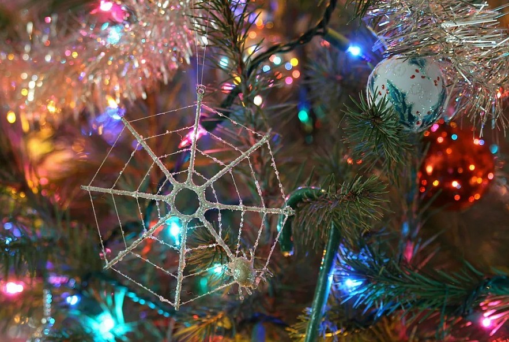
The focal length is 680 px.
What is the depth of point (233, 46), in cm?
43.7
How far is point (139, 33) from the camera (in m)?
0.522
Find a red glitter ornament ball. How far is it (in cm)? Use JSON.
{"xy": [454, 167], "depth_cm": 51.8}
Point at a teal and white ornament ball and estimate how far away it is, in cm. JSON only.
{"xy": [410, 89], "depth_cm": 40.5}
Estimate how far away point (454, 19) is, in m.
0.403
